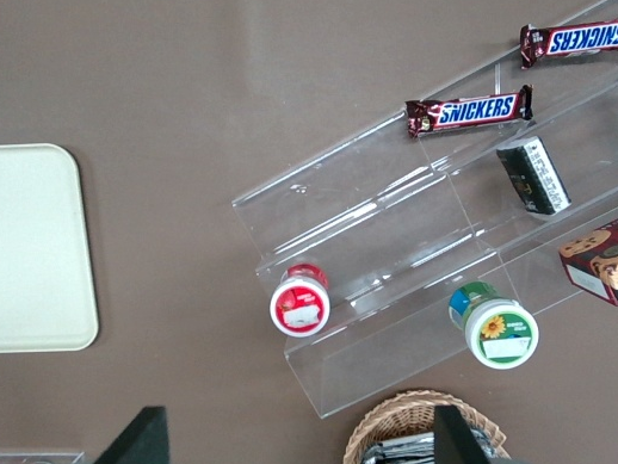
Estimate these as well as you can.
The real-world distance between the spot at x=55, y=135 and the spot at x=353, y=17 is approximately 37.6 cm.
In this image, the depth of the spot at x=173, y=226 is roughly 59.2 cm.
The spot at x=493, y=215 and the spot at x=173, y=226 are 39.2 cm apart.
